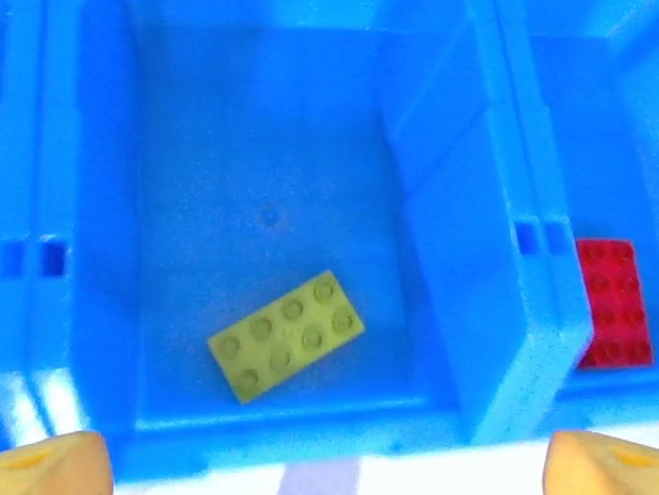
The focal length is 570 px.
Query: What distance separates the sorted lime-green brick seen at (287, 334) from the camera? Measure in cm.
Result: Roughly 25.2 centimetres from the viewpoint.
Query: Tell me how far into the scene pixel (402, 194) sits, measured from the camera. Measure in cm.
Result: The camera is 29.0 centimetres from pixel (402, 194).
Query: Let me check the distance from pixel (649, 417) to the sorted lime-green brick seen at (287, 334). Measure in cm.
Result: The distance is about 15.7 centimetres.
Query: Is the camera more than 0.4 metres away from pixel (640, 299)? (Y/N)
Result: N
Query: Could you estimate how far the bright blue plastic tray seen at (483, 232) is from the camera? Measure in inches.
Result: Estimated at 8.0 inches.
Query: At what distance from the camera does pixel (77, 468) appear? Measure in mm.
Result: Its depth is about 82 millimetres.
